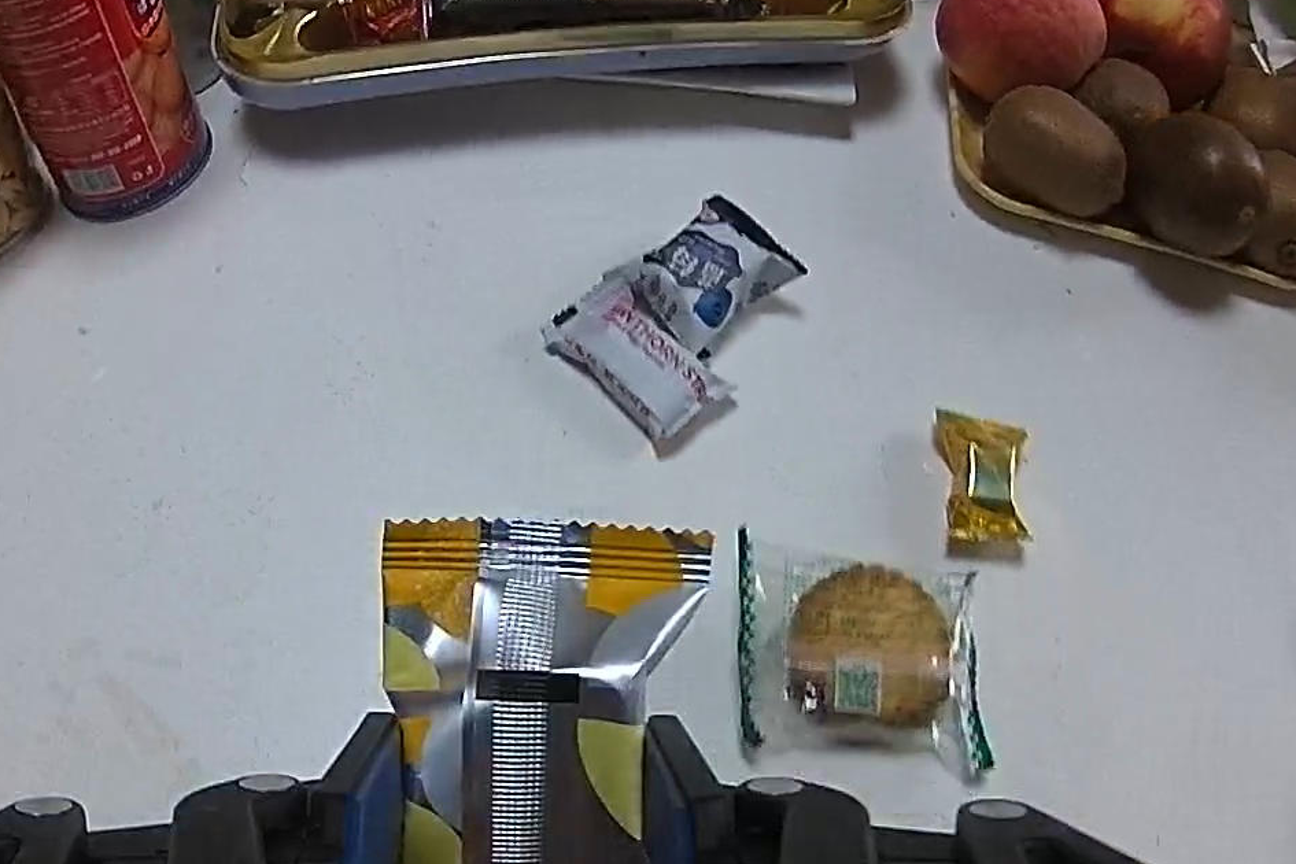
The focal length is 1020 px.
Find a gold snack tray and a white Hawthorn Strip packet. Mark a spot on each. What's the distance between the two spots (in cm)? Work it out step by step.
Gold snack tray: pixel (966, 129), depth ≈ 40.9 cm
White Hawthorn Strip packet: pixel (606, 333), depth ≈ 35.0 cm
Difference across the image ≈ 20.1 cm
Depth difference = 40.9 - 35.0 = 5.9 cm
Straight-line distance = √(difference across the image² + depth difference²) = √(20.1² + 5.9²) = 20.9 cm
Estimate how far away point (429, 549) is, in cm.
15.3
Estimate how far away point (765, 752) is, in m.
0.294
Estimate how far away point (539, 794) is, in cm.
14.0
